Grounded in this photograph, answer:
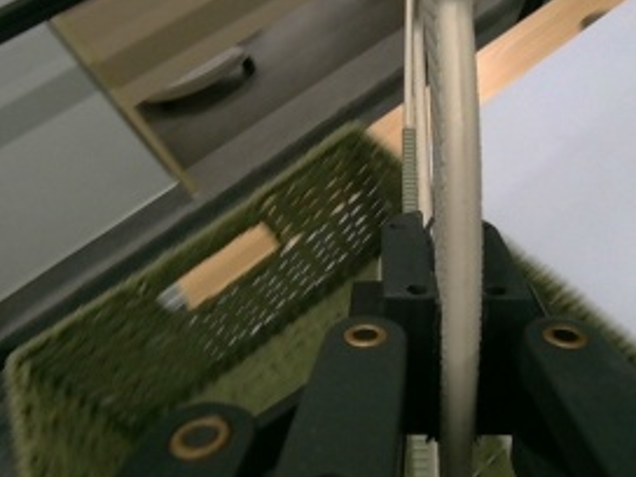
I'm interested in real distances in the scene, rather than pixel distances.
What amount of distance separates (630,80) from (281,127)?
131.4cm

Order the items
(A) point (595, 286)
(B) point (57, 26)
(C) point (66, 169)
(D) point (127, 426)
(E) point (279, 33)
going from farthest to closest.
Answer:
(E) point (279, 33) > (C) point (66, 169) > (B) point (57, 26) > (D) point (127, 426) > (A) point (595, 286)

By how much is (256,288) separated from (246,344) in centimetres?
5.3

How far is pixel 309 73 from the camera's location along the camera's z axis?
5.956 ft

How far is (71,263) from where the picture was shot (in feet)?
4.970

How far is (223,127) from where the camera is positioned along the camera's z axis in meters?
1.789

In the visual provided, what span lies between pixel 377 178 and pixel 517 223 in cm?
12.6

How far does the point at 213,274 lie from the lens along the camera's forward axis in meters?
0.478

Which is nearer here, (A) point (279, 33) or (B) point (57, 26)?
(B) point (57, 26)

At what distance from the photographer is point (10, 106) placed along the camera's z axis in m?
1.247

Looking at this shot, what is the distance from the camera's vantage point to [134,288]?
0.333 metres

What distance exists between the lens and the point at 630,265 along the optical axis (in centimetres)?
33.7

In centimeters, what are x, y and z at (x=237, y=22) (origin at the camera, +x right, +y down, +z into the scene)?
(-21.6, -59.1, 140.9)

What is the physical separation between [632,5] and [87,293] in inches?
56.97

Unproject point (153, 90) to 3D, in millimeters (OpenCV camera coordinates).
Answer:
(-434, -398, 1411)

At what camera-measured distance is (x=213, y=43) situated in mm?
1413

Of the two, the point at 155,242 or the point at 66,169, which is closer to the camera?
the point at 66,169
